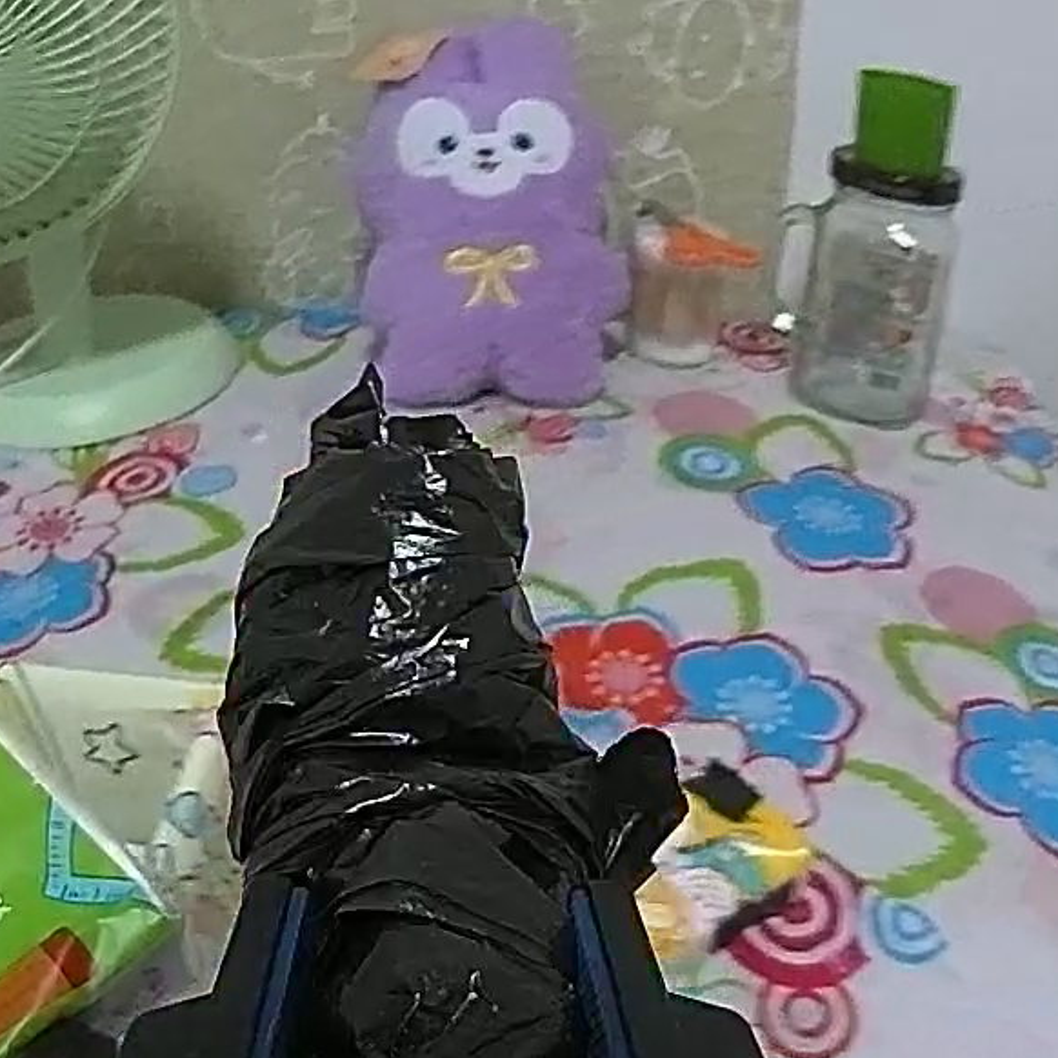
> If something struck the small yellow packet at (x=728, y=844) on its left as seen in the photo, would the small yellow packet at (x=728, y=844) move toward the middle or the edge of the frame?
the edge
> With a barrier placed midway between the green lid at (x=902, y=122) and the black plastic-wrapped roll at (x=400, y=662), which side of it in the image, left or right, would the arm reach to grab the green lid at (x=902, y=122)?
right
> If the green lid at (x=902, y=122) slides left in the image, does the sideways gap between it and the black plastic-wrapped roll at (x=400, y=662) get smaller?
yes
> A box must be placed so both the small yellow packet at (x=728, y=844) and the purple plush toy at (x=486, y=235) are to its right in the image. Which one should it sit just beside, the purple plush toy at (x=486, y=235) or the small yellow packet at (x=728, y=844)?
the purple plush toy
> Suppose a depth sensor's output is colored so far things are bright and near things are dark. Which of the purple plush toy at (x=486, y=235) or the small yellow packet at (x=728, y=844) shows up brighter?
the purple plush toy
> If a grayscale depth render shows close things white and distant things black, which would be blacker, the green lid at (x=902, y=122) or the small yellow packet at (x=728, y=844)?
the green lid
